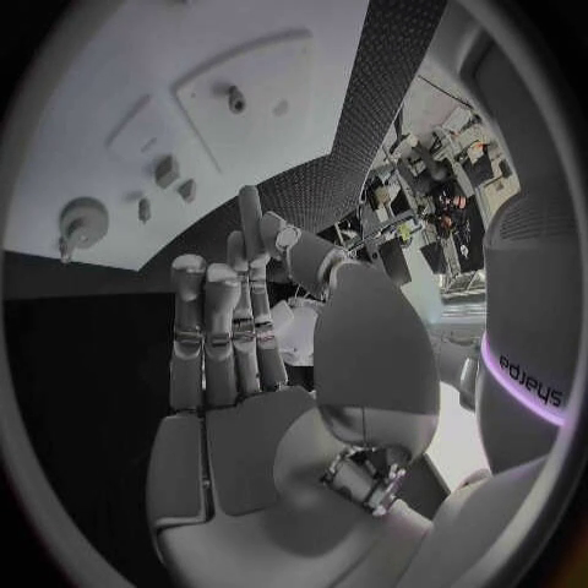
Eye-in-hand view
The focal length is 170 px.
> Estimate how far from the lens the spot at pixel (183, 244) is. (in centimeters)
Approximately 26.5 centimeters.
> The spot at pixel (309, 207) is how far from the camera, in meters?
That's 0.393 meters.
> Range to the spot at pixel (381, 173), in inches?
Depth: 39.7 inches.
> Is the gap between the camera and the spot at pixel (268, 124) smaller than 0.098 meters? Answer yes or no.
no
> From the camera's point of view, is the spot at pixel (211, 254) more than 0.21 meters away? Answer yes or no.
yes
